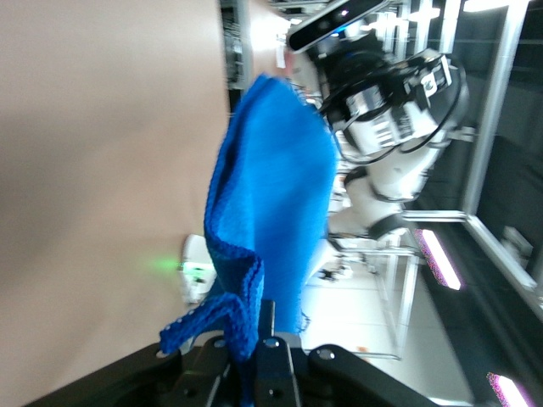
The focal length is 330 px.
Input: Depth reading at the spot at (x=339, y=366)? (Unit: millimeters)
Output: That's 103 millimetres.
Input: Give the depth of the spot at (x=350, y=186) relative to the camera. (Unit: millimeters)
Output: Close to 654 millimetres.
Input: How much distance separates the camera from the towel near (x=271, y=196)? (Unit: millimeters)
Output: The depth is 233 millimetres.
